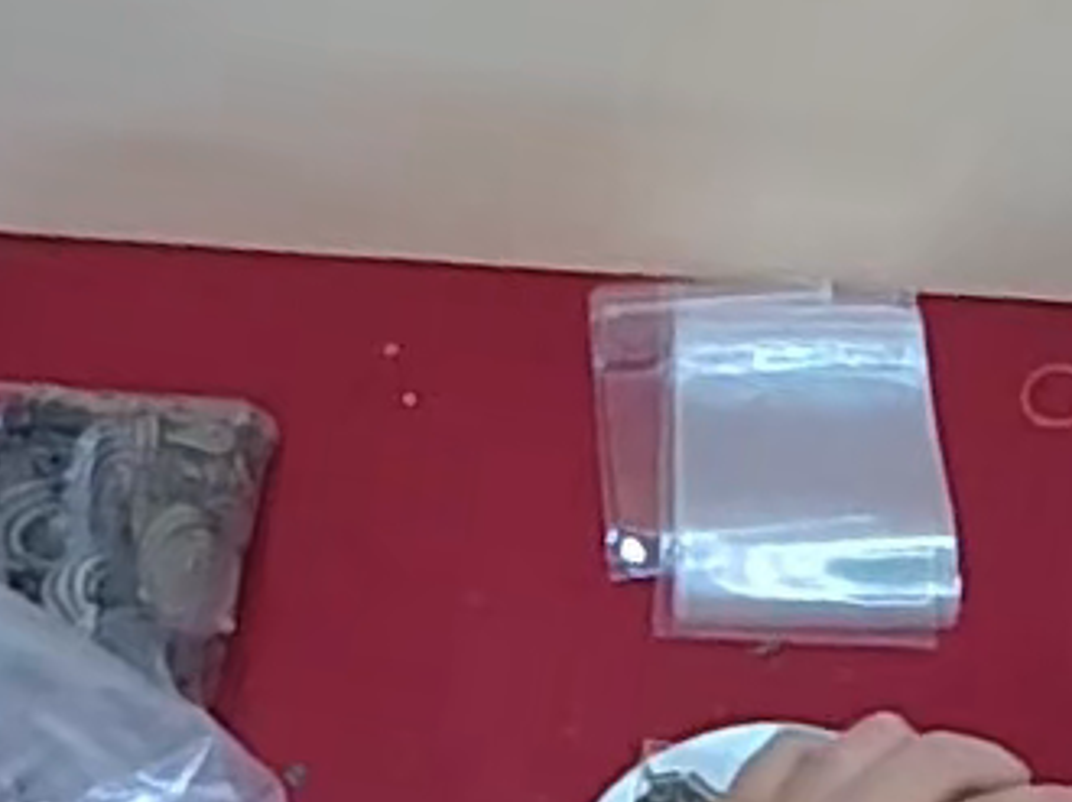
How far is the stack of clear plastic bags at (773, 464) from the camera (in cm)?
70.8
